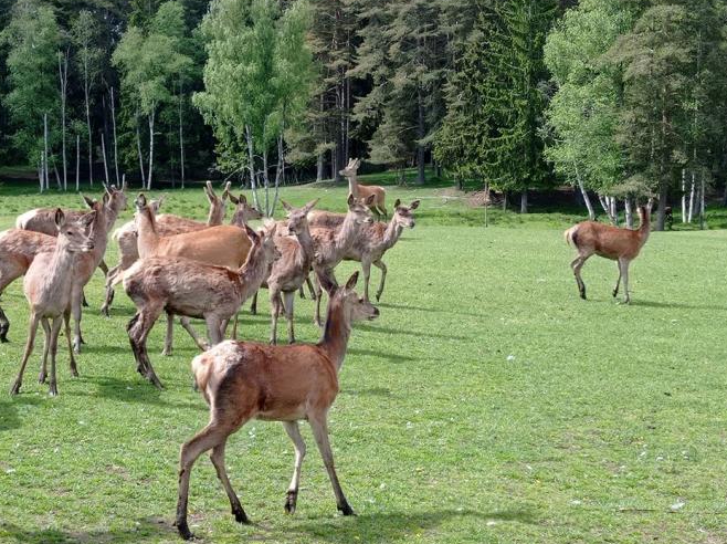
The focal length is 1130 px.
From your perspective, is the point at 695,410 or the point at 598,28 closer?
the point at 695,410

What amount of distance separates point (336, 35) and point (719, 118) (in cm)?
3077

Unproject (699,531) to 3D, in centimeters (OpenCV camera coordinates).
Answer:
(260, 200, 879)

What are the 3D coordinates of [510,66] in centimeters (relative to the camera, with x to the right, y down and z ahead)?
(771, -1074, 6021)

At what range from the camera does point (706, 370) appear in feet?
50.5

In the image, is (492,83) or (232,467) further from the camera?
(492,83)

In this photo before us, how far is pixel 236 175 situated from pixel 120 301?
172 feet

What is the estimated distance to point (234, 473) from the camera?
31.8 feet

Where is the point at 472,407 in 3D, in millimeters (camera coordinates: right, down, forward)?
(1233, 1538, 12826)

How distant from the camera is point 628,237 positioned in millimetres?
22433

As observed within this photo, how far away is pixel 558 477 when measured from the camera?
10148 mm

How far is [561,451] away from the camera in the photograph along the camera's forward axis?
11063 mm

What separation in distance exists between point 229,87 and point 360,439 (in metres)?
47.4

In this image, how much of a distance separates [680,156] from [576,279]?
29142 mm

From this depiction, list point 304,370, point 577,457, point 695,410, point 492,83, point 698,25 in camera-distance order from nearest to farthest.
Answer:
point 304,370 → point 577,457 → point 695,410 → point 698,25 → point 492,83

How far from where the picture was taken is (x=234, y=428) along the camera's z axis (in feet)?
26.7

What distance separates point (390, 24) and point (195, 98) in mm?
16599

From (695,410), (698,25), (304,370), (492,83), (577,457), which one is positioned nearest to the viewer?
(304,370)

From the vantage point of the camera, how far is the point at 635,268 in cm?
2804

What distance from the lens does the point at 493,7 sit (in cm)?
6379

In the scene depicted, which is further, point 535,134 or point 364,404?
point 535,134

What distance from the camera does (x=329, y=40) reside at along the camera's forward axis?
250ft

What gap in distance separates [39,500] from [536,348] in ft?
31.1
